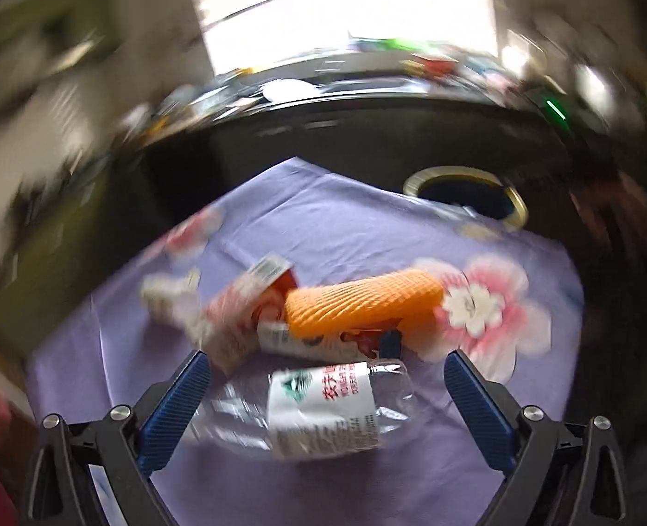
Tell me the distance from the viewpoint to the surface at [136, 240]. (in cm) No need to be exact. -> 161 centimetres or so.
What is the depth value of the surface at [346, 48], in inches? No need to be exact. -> 43 inches or so.
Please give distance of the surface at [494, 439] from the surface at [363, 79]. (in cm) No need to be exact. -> Close to 139 centimetres.
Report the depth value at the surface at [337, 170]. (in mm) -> Approximately 956 millimetres.
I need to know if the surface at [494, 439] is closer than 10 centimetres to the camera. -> Yes.
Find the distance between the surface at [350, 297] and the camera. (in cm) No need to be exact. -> Depth: 23 centimetres.
